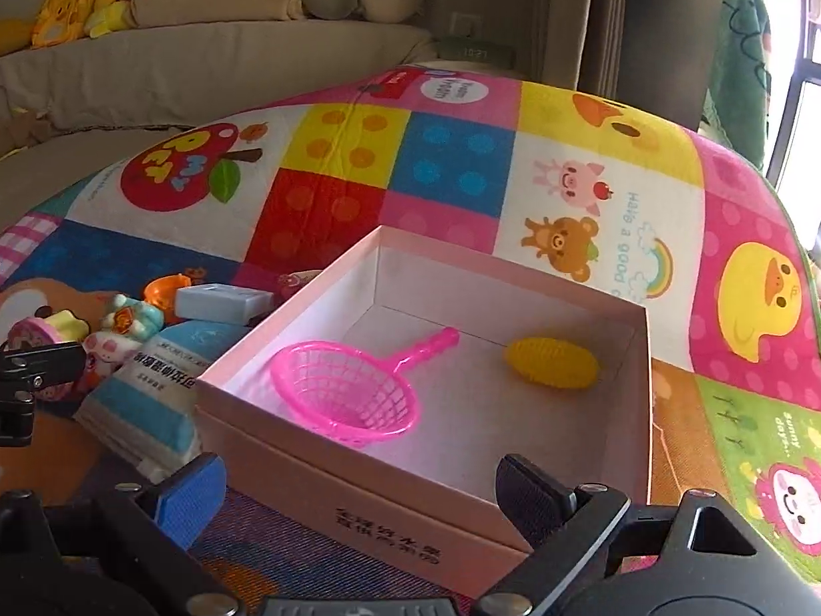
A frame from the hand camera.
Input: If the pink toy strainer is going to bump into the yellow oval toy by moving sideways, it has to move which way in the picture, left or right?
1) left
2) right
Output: 2
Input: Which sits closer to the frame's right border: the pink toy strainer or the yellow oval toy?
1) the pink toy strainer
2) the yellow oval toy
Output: 2
